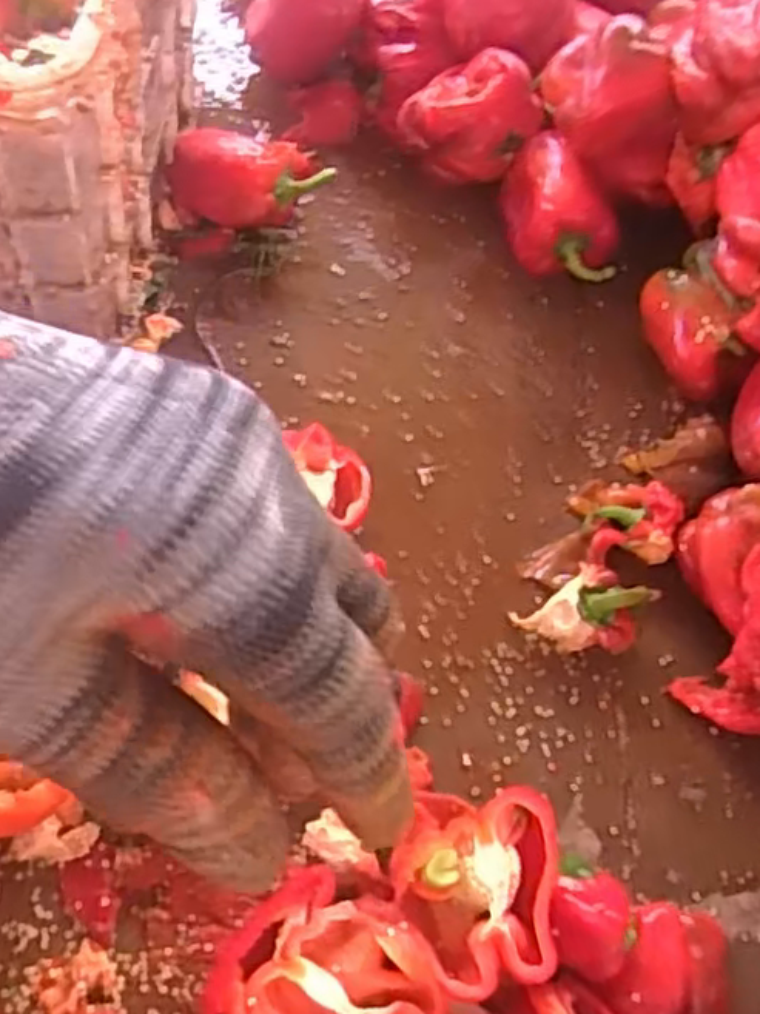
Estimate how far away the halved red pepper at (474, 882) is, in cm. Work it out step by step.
Edge pixels: (465, 800), (466, 1001)
Real size: about 11.6 cm
Size in pixels = sqrt((466 - 465)^2 + (1001 - 800)^2) = 201 px
Focal length: about 970 px
Depth = focal length * real size / size in pixels = 970 * 11.6 / 201 = 56.0 cm
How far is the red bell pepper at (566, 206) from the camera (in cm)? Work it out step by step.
Edge pixels: (549, 130), (549, 275)
Real size: about 12.1 cm
Size in pixels = 275 - 130 = 145 px
Depth = focal length * real size / size in pixels = 970 * 12.1 / 145 = 80.9 cm
